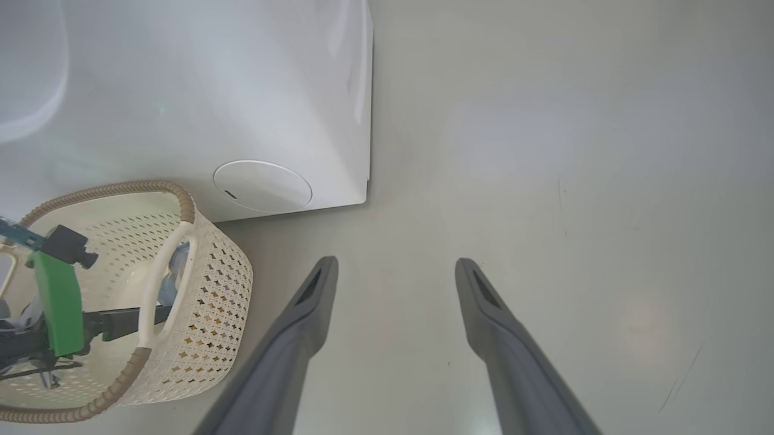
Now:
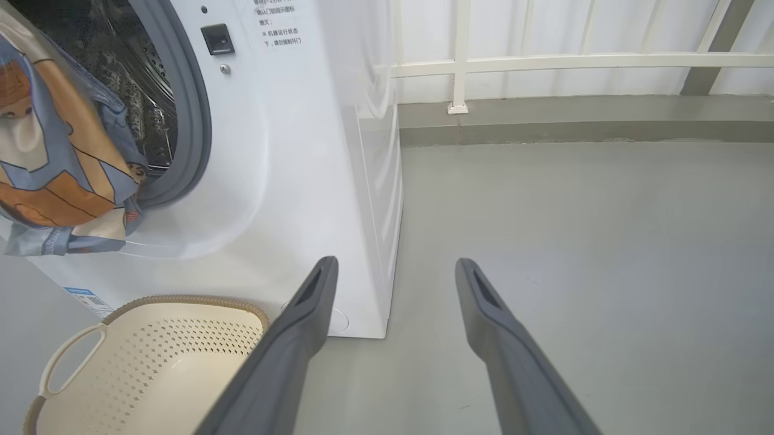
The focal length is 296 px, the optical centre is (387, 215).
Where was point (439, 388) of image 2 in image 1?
[441, 250]
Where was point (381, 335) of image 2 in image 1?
[360, 199]
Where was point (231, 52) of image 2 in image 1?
out of view
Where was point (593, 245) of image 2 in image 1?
[638, 45]
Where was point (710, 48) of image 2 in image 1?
out of view
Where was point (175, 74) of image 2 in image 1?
out of view
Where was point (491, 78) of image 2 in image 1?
out of view
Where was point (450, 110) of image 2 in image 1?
out of view
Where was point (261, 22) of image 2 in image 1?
out of view
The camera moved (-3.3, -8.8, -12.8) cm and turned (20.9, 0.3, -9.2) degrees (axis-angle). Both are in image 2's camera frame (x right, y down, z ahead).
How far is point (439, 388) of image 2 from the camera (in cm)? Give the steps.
Match in image 1: (441, 250)
Lens distortion: small
Without the rotation = (441, 250) rotated by (-20.9, -0.3, 9.2) degrees = (430, 379)
Shift in x = 430 − 439 = -9 px, too small to triangulate
Depth ≈ 43.1 cm
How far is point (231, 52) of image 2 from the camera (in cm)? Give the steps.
Match in image 1: out of view, so can't triangulate
Depth ≈ 23.1 cm
